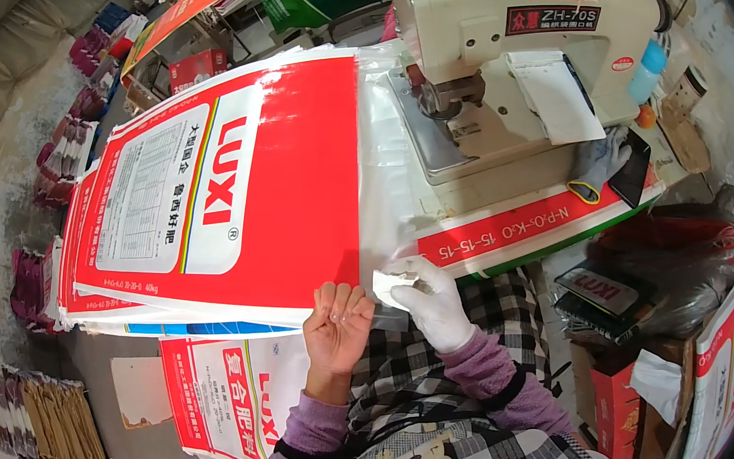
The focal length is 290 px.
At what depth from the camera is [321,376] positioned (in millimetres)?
341

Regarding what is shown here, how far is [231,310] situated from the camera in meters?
0.445

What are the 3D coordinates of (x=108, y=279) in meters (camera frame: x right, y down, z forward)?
(-0.662, 0.137, 0.515)

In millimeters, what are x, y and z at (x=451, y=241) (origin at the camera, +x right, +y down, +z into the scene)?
(132, 19, 439)

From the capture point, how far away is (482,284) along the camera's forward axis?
53.3 cm

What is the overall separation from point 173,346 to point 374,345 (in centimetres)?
95.4

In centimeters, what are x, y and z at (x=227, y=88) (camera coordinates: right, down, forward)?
(-32.5, -33.5, 57.0)

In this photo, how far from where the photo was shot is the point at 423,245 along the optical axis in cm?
44.8

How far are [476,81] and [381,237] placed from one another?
28.1 centimetres

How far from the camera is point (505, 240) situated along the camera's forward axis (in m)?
0.415

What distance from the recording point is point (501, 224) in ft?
1.387

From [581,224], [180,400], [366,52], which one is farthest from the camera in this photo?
[180,400]

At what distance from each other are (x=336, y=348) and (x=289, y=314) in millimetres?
123

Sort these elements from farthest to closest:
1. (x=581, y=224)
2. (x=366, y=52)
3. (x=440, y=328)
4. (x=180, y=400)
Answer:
(x=180, y=400), (x=366, y=52), (x=581, y=224), (x=440, y=328)

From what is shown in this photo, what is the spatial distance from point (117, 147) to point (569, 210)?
1207mm

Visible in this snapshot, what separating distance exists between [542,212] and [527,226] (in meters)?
0.038

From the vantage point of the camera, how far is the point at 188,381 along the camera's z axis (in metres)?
0.879

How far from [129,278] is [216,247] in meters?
0.297

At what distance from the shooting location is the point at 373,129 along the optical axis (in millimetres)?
516

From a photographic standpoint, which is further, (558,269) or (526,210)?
(558,269)

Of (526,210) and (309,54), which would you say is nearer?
(526,210)

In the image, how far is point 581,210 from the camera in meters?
0.392

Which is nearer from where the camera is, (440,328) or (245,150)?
(440,328)
